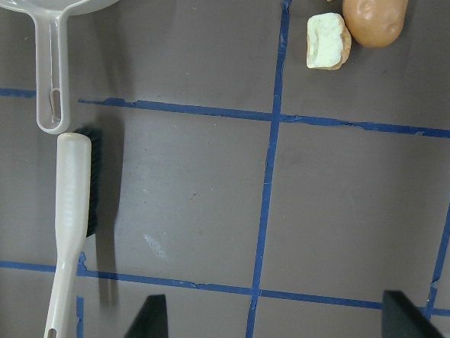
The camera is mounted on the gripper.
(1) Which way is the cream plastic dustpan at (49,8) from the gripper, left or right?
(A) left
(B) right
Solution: A
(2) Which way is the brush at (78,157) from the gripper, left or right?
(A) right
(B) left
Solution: B
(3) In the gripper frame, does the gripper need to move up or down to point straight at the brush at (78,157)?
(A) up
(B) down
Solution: A
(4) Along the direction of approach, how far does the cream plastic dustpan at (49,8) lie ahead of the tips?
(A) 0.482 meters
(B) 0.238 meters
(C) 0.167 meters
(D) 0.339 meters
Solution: B
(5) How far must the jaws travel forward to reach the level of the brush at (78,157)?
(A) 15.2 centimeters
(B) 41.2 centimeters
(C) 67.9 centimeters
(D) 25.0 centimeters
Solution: D
